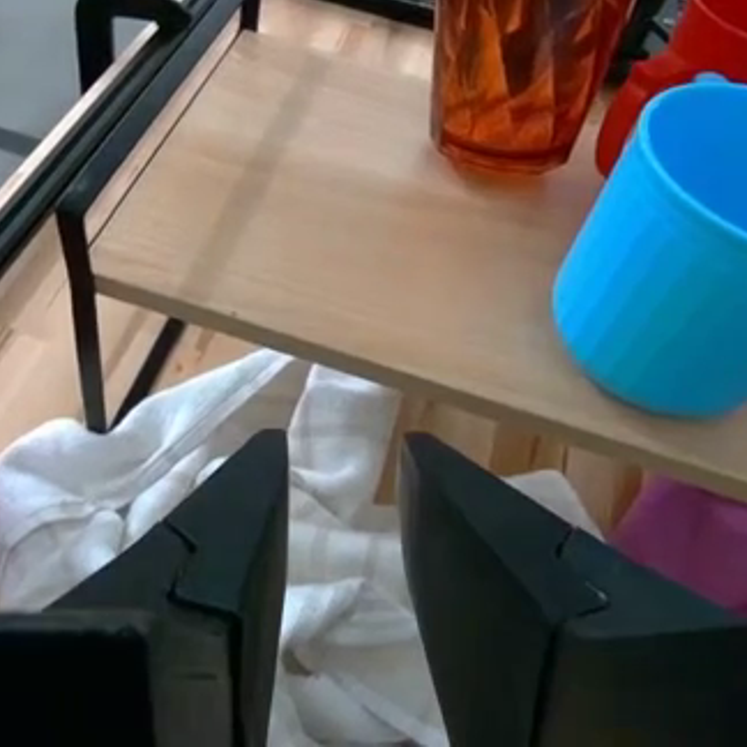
Quick one, camera's view: which side of the blue mug is farther from the gripper, right or left?
Answer: Right
If you had to nudge the blue mug out of the gripper's reach, which direction, left or right, in the camera frame would you nudge it?
Answer: Right
